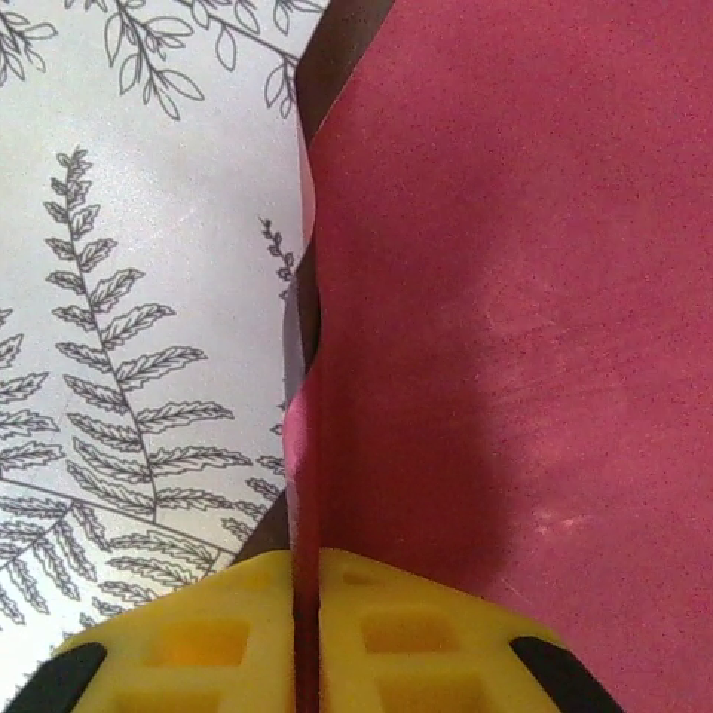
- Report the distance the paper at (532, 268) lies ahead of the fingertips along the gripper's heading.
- 0.9 cm.
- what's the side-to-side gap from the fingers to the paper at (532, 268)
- 3.2 cm to the right.
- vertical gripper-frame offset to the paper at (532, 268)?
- 4.8 cm up.
